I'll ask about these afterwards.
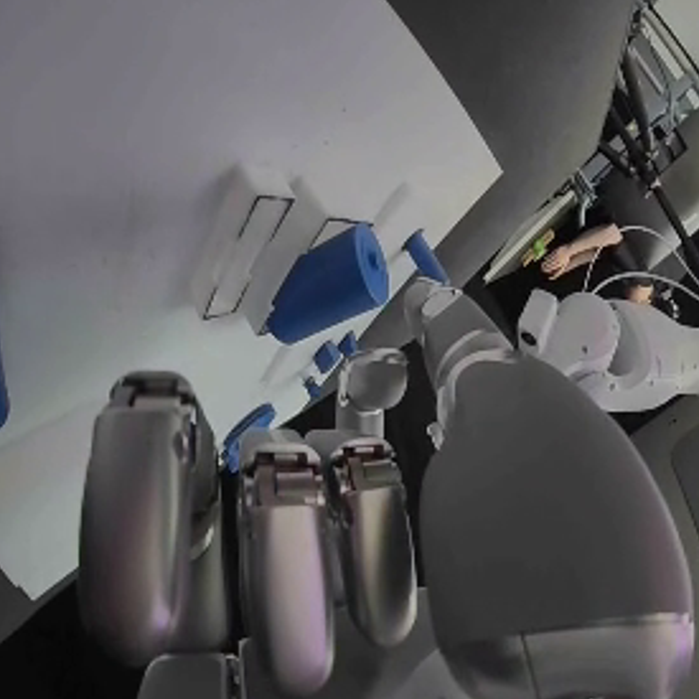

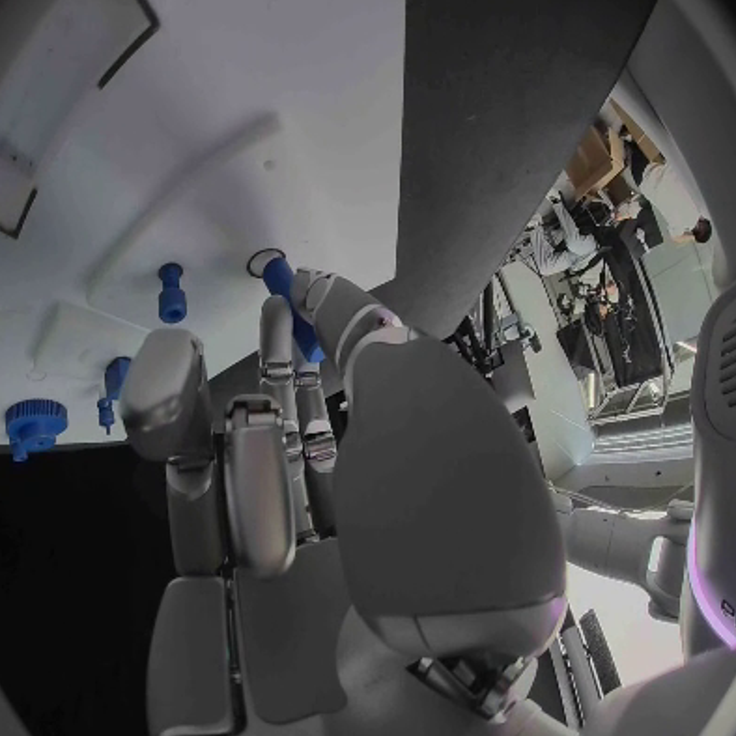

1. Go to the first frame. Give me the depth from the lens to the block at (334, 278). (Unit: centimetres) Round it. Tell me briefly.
15 cm, roughly.
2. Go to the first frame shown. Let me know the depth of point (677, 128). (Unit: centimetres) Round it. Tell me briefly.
90 cm or so.
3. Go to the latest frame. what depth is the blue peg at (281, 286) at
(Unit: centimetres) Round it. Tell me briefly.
12 cm.
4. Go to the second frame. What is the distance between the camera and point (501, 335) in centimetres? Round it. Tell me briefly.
It's roughly 145 cm from the lens.
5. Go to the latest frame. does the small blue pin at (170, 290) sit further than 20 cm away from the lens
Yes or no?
No.
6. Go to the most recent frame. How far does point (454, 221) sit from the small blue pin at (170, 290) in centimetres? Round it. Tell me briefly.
About 20 cm apart.
